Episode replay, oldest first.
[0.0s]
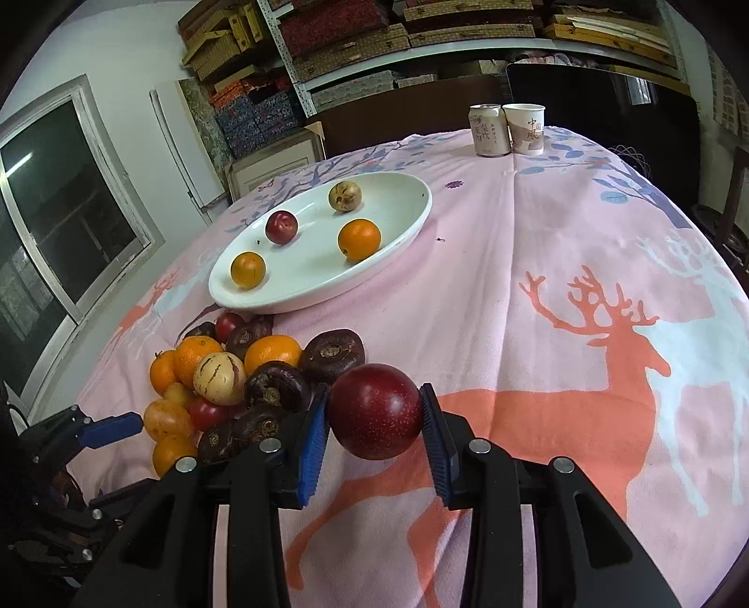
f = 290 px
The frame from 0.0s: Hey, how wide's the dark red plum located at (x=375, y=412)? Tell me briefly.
3.5 cm wide.

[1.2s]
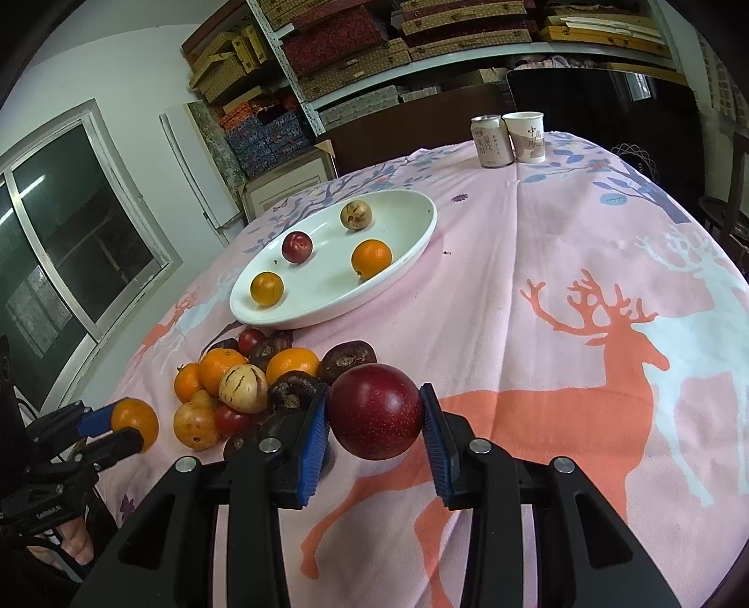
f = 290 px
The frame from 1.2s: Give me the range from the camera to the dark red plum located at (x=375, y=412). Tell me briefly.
9.5 cm from the camera.

